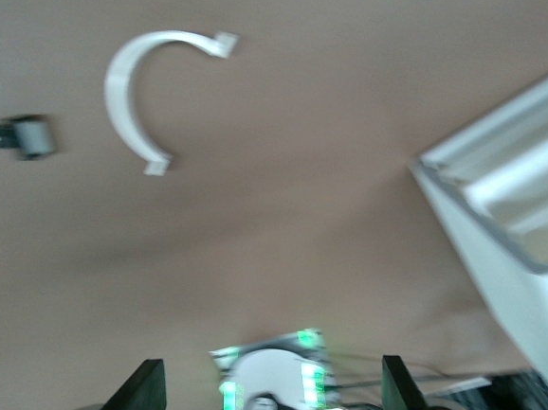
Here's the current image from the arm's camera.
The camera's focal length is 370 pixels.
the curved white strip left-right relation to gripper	Left.
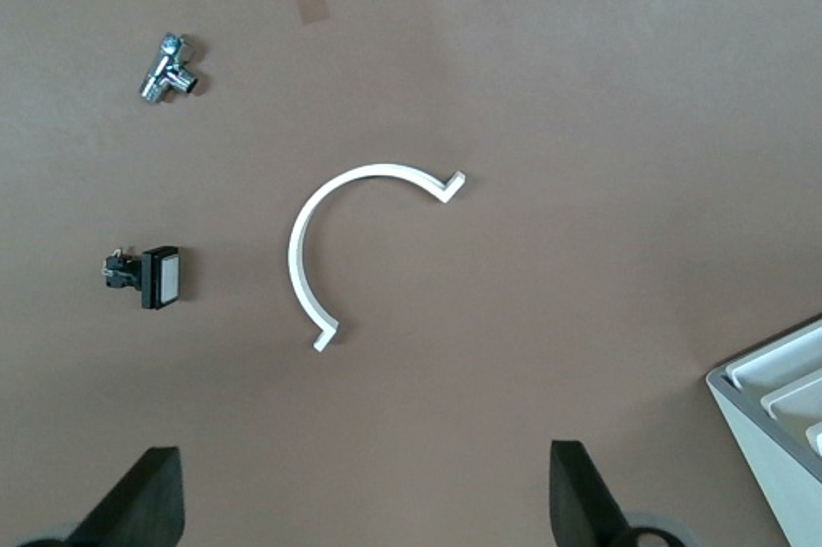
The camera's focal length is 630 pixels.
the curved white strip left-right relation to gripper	Right.
